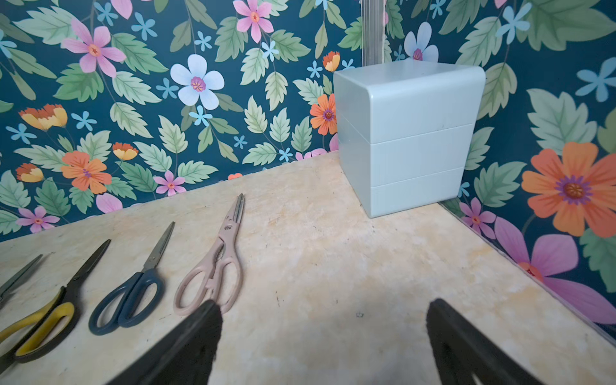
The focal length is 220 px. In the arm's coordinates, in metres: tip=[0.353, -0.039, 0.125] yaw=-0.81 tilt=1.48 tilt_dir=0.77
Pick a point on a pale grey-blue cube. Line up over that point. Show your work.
Pale grey-blue cube: at (406, 140)
Going straight down, the gripper lands: below the picture
Offset right in the picture: about 0.113 m
Offset up in the picture: about 0.199 m
Picture right, in the arm's axes = (cos(yaw), sin(yaw)) = (cos(-0.81), sin(-0.81)) = (0.689, -0.724)
Picture up, in the arm's axes = (-sin(yaw), cos(yaw)) = (0.724, 0.689)
Move = offset right * picture right + offset up * picture up = 0.113 * (0.689, -0.724) + 0.199 * (0.724, 0.689) = (0.222, 0.055) m
New position = tip + move = (0.353, -0.039) + (0.222, 0.055) = (0.575, 0.016) m
Length of the move = sqrt(0.222^2 + 0.055^2) = 0.229 m
Lined up already (within 0.02 m)? 0.229 >= 0.02, so no
